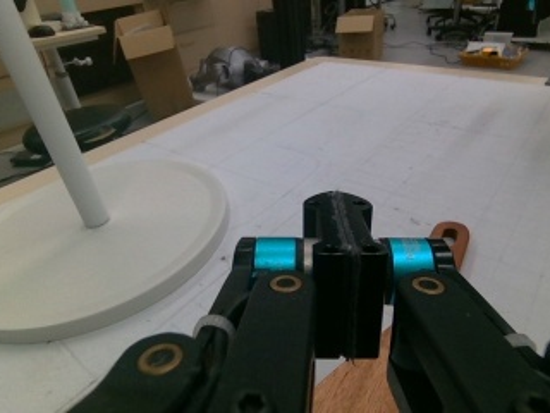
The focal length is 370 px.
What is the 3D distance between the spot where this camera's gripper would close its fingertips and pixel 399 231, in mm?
179

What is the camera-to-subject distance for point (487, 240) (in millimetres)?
255

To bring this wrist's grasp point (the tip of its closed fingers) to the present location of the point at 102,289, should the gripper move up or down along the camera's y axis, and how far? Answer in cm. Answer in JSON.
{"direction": "down", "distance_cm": 4.5}

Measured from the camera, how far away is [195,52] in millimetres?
2960

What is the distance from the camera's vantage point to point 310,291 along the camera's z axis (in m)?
0.062

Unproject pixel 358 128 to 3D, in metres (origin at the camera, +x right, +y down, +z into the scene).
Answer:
(0.098, -0.092, 0.434)

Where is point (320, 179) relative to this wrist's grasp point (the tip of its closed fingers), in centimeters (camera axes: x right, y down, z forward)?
(2.6, -3.2, 23.5)

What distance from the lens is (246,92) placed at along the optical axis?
627mm

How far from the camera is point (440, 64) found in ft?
9.291

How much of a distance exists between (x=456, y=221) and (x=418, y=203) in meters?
0.034

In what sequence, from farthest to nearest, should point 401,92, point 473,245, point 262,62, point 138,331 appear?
point 262,62, point 401,92, point 473,245, point 138,331

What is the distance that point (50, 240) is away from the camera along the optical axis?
0.295 meters

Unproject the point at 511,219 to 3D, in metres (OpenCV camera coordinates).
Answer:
(0.179, 0.010, 0.270)

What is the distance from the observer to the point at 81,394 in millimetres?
195

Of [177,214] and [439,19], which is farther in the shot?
[439,19]

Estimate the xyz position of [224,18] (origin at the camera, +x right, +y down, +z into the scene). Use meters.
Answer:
(-0.410, -1.536, 3.063)

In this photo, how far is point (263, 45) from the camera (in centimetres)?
319.7

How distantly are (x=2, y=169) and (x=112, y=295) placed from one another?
7.357 ft

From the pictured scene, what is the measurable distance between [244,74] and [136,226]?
245.7 centimetres

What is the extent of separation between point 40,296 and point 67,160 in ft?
0.308

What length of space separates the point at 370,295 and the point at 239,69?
2.667 metres

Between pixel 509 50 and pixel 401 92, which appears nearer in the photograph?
pixel 401 92

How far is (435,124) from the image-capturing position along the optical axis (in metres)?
0.421

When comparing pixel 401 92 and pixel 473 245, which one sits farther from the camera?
pixel 401 92

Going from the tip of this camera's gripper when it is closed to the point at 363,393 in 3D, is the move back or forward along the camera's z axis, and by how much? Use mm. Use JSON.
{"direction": "forward", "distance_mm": 62}

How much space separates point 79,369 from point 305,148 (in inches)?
11.20

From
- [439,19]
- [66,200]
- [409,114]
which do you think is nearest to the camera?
[66,200]
